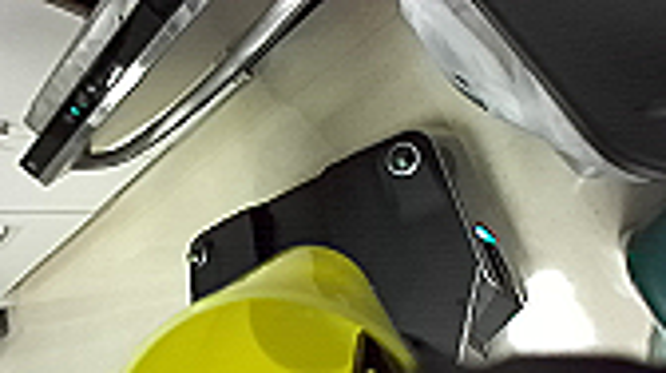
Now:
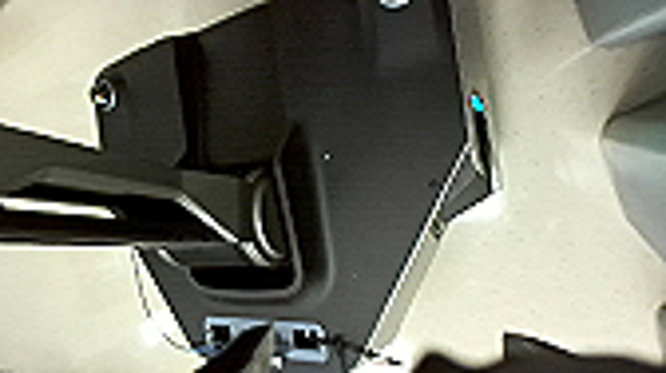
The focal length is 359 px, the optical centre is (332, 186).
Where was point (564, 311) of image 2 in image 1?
out of view
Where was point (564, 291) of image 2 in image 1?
out of view
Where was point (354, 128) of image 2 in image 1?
[390, 263]
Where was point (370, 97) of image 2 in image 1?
[399, 238]
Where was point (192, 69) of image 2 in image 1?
[264, 230]
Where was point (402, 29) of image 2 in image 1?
[414, 188]
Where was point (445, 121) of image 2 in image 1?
[459, 250]
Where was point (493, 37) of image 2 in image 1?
[497, 178]
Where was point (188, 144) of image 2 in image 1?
hidden
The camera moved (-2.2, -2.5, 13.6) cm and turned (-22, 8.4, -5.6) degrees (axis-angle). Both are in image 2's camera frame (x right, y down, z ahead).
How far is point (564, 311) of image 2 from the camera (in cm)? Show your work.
In image 1: out of view, so can't triangulate
Estimated depth ≈ 65.7 cm
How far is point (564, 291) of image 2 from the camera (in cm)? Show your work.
In image 1: out of view, so can't triangulate
Estimated depth ≈ 65.1 cm
